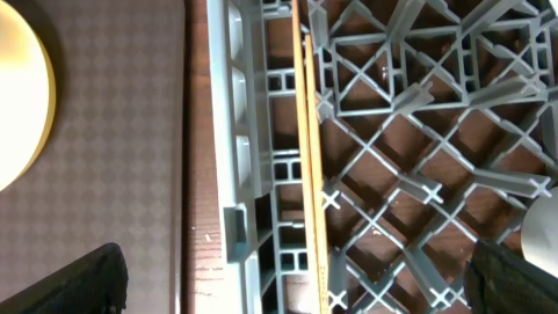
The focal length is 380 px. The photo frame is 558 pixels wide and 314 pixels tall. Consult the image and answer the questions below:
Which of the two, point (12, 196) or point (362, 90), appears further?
point (12, 196)

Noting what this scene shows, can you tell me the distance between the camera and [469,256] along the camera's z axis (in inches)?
11.00

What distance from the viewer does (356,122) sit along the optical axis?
0.933 feet

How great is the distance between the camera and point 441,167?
28.0cm

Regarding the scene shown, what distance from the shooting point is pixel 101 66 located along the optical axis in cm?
31.9

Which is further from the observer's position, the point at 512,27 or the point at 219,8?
the point at 512,27

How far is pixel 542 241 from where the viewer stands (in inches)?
8.99

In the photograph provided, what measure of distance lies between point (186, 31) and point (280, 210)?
0.542 feet

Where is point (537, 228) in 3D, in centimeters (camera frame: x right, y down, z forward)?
(16.4, 4.6, 23.4)

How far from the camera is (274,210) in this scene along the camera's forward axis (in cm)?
28.5

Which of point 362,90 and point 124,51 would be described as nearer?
point 362,90

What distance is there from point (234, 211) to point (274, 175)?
74 millimetres

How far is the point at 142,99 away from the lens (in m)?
0.315

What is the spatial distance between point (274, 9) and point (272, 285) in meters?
0.209

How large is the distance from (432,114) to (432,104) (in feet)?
0.035

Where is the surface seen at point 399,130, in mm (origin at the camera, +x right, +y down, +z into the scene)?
(92, -21, 285)

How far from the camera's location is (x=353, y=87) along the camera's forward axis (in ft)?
0.923
